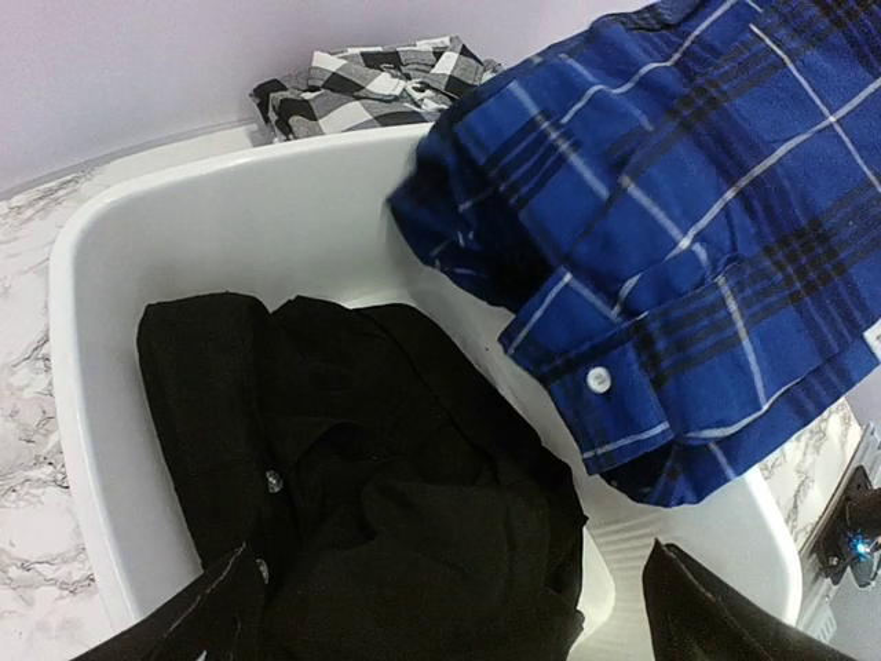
How far must the jaws travel forward to reach the level of the cloth near (x=658, y=189)?
Answer: 11.8 cm
What's the horizontal offset of the cloth near (x=658, y=189) from the tool tip in this view?
Answer: 8.4 cm right
How much should the hand move up or down, in its own frame, to line up with the cloth near (x=658, y=189)?
Answer: 7.2 cm up
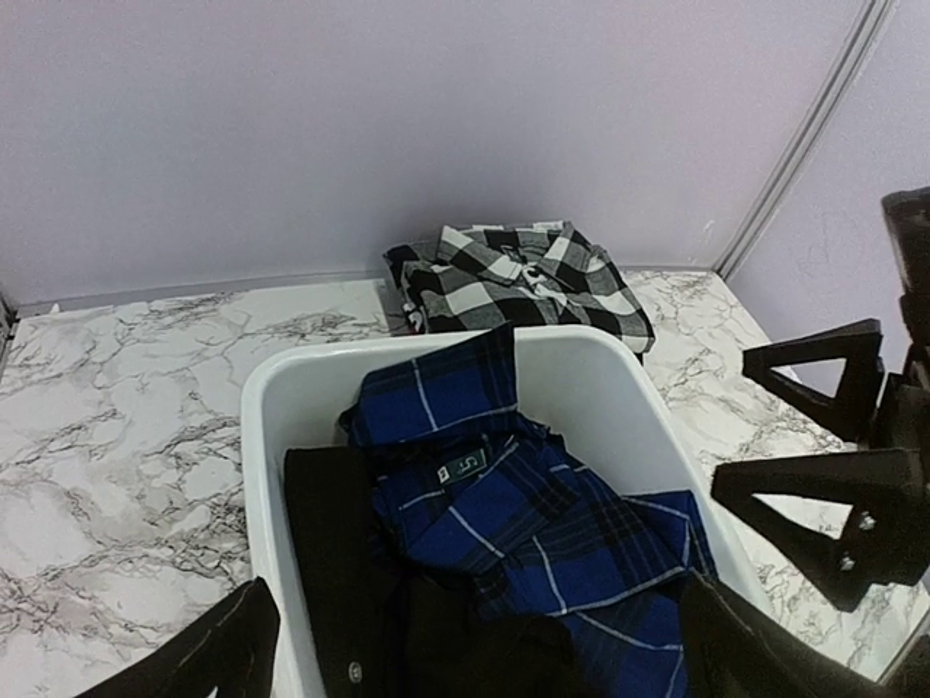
How far must the jaws travel forward to reach the level of the cloth near (x=486, y=277)?
Answer: 42.2 cm
What's the horizontal offset of the cloth near (x=486, y=277) from the tool tip in this view?
Answer: 1.0 cm right
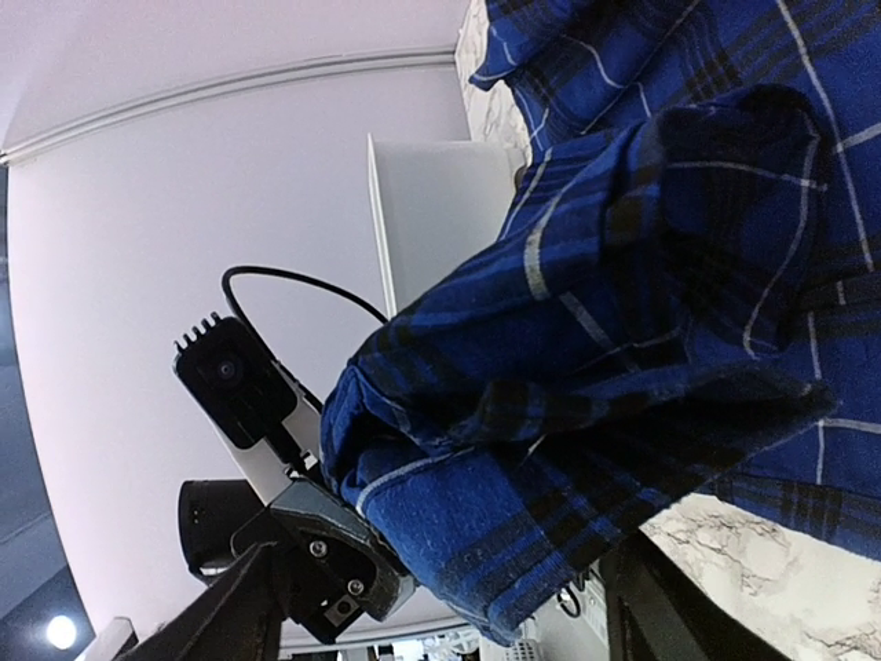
How far must the jaws travel forward to reach the level of the cloth near (x=537, y=423)?
Answer: 0.6 cm
What's the horizontal offset of the cloth near (x=537, y=423) from the tool tip in this view?
Answer: 1.9 cm right
